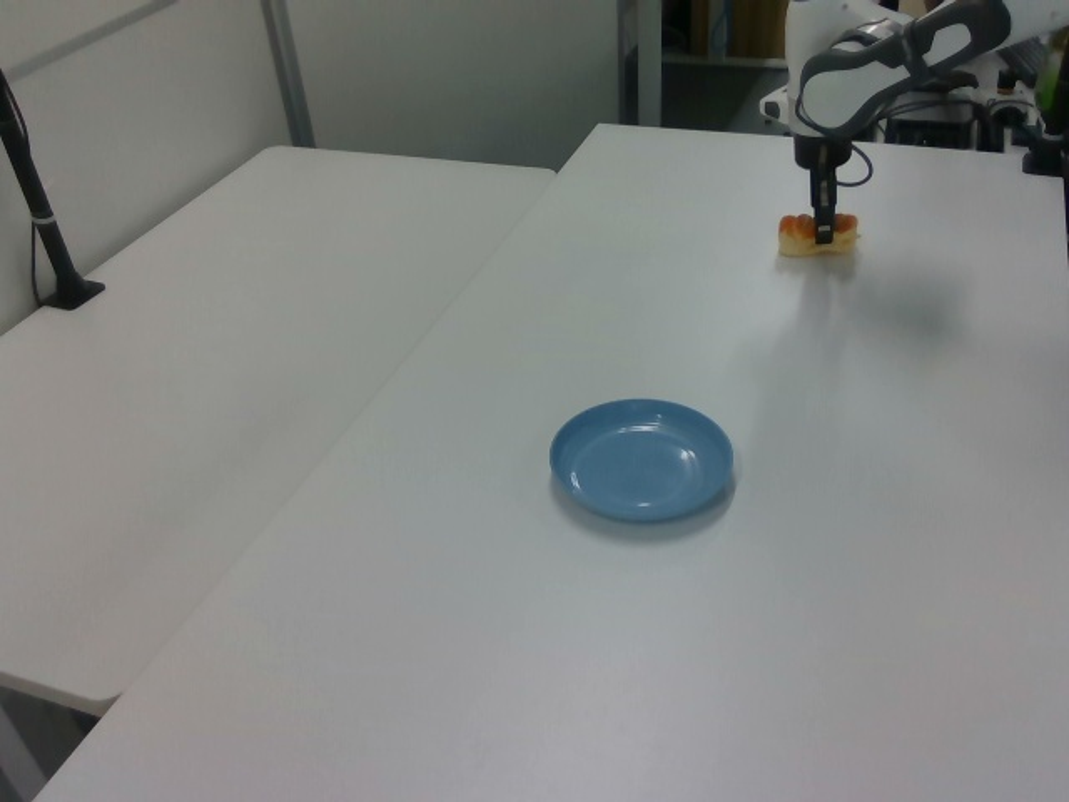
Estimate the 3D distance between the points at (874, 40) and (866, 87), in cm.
7.9
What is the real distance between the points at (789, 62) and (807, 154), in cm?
12.8
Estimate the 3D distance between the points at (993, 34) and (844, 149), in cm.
32.4
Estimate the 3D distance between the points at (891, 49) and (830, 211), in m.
0.30
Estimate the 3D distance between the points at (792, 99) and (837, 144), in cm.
8.6
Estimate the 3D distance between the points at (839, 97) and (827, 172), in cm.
21.2
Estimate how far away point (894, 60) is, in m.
1.11
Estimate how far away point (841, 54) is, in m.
1.16
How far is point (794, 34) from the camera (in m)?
1.26
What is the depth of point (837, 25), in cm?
123.0
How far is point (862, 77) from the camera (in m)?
1.14
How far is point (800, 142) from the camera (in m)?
1.36
